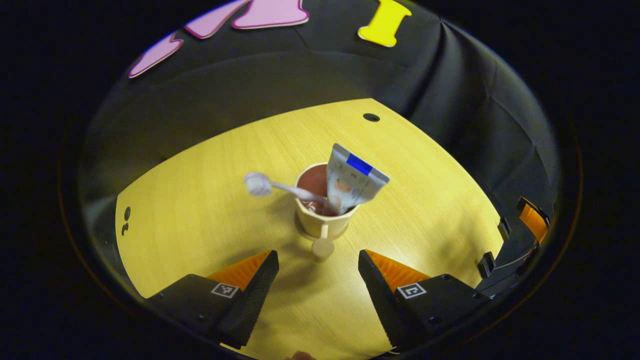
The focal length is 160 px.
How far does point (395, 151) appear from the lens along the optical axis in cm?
39.2

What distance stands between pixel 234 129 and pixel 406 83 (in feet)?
2.17

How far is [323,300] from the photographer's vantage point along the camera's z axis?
196 millimetres

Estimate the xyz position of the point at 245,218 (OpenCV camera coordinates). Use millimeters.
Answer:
(-138, 74, 271)

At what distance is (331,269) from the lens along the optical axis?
229mm

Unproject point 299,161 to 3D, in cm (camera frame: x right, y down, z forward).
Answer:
(-4.4, -5.6, 35.4)

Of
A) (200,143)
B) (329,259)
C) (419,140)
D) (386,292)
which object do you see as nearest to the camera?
(386,292)

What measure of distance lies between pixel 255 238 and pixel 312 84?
42.1 centimetres

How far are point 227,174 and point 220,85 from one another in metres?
0.23

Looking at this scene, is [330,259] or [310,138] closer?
[330,259]

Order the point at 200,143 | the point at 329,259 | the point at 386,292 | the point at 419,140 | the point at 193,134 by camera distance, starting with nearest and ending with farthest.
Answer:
the point at 386,292 → the point at 329,259 → the point at 193,134 → the point at 200,143 → the point at 419,140

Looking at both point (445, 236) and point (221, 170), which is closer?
point (445, 236)

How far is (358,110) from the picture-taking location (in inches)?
19.77

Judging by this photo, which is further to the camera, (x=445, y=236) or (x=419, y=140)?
(x=419, y=140)

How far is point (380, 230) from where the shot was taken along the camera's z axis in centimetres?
27.0

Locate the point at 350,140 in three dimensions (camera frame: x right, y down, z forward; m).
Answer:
(0.083, -0.129, 0.404)

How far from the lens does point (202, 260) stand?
21.0 centimetres

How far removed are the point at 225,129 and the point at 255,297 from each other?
1.368ft

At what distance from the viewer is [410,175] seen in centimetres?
35.1

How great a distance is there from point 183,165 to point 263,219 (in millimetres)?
321

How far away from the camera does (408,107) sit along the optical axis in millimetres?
614

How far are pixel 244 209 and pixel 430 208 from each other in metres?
0.39

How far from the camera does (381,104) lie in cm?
54.4
